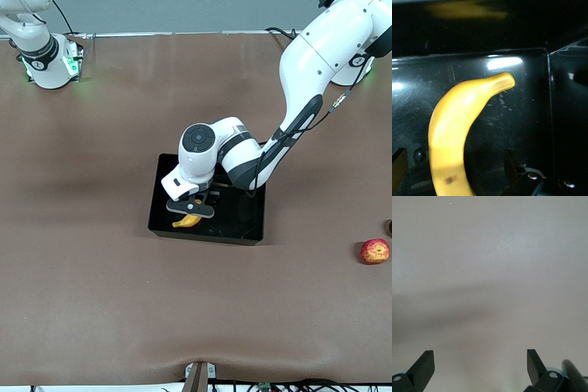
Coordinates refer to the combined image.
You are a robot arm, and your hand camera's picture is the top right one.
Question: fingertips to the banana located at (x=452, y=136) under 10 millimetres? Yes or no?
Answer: no

